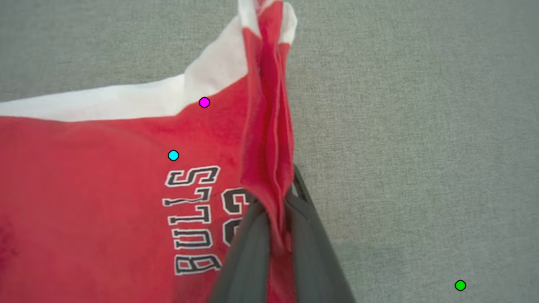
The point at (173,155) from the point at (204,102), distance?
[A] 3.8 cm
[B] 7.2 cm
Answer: A
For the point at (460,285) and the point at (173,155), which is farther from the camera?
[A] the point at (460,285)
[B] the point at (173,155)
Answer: A
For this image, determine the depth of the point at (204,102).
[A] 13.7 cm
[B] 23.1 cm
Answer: A
